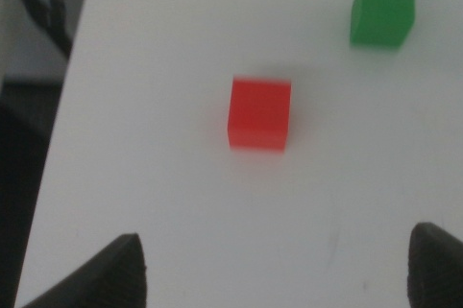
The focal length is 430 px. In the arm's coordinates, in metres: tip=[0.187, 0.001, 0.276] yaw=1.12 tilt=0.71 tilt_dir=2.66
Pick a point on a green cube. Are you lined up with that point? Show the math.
Green cube: pixel (383, 13)
Going straight down, the gripper lands at: (274, 285)
Error right in the image ≈ 0.105 m
Error up in the image ≈ 0.223 m
Image right, in the arm's axes = (cos(yaw), sin(yaw)) = (cos(1.12), sin(1.12)) = (0.436, 0.900)
Image up, in the arm's axes = (-sin(yaw), cos(yaw)) = (-0.900, 0.436)
Move = error right × image right + error up × image up = 0.105 × (0.436, 0.900) + 0.223 × (-0.900, 0.436) = (-0.155, 0.192) m
Goal = tip + move = (0.187, 0.001) + (-0.155, 0.192) = (0.032, 0.193) m
Length of the move = √((-0.155)² + 0.192²) = 0.247 m
Lined up (within 0.02 m)? 0.247 ≥ 0.02, so no
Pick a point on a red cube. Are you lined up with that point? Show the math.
Red cube: pixel (259, 114)
Going straight down, the gripper lands at: (274, 285)
Error right in the image ≈ -0.006 m
Error up in the image ≈ 0.130 m
Image right, in the arm's axes = (cos(yaw), sin(yaw)) = (cos(1.12), sin(1.12)) = (0.436, 0.900)
Image up, in the arm's axes = (-sin(yaw), cos(yaw)) = (-0.900, 0.436)
Move = error right × image right + error up × image up = -0.006 × (0.436, 0.900) + 0.130 × (-0.900, 0.436) = (-0.120, 0.051) m
Goal = tip + move = (0.187, 0.001) + (-0.120, 0.051) = (0.067, 0.052) m
Length of the move = √((-0.120)² + 0.051²) = 0.130 m
Lined up (within 0.02 m)? 0.130 ≥ 0.02, so no
